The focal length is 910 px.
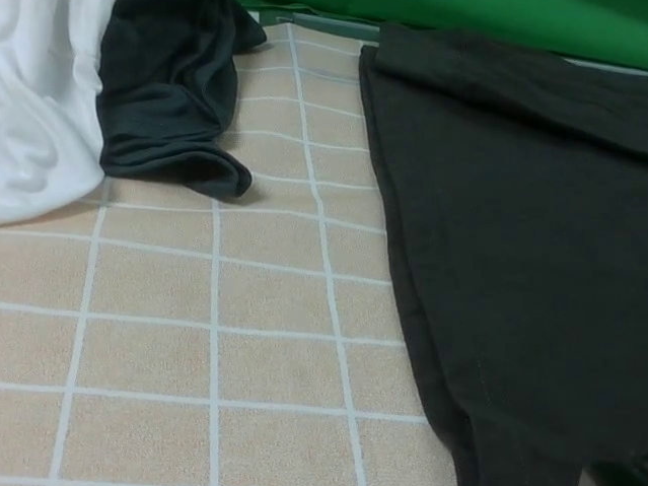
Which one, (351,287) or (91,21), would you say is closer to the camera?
(351,287)

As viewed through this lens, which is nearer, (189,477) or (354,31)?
(189,477)

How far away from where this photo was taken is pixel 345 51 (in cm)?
58.5

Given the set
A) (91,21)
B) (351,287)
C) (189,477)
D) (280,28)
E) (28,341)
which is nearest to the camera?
(189,477)

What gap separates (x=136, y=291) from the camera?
0.346 metres

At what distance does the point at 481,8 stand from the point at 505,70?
70 mm

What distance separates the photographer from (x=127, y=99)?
1.456 feet

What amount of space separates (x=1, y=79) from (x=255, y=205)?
121 mm

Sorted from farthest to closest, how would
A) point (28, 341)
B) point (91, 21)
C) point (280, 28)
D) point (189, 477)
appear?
point (280, 28) → point (91, 21) → point (28, 341) → point (189, 477)

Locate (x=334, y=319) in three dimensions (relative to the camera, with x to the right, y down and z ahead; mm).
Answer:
(4, 30, 357)

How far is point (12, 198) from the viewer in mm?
372

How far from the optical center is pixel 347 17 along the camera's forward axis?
633 millimetres

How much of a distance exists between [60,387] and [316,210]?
6.40 inches

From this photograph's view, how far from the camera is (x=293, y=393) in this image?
31.8 cm

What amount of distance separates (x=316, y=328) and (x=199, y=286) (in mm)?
49

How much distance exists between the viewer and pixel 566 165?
20.09 inches

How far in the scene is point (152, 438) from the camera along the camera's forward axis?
28.7 centimetres

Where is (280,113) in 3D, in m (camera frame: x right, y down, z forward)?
(-0.024, -0.070, 0.497)

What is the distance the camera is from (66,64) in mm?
425

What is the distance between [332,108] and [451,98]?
0.082 meters

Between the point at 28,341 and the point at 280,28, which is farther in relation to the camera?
the point at 280,28

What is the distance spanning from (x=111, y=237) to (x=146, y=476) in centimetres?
12.6

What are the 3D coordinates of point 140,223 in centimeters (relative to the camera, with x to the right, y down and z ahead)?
(-7.7, -0.8, 38.4)
